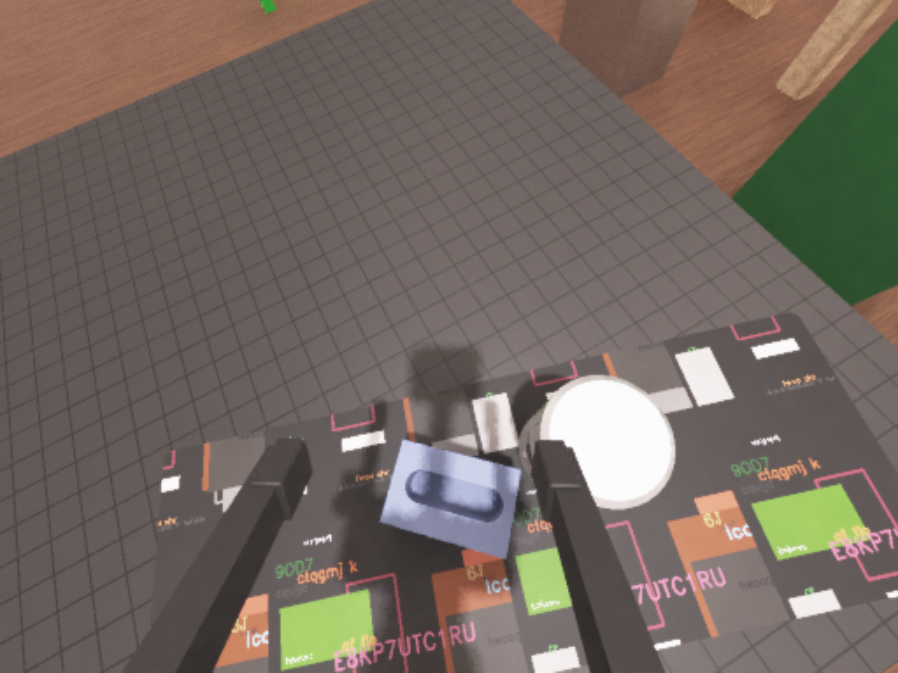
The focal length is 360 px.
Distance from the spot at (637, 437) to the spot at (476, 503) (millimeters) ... 133
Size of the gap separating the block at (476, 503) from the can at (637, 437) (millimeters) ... 7
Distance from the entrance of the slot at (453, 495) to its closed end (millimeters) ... 24
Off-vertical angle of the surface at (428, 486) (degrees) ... 90
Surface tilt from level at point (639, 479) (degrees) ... 0
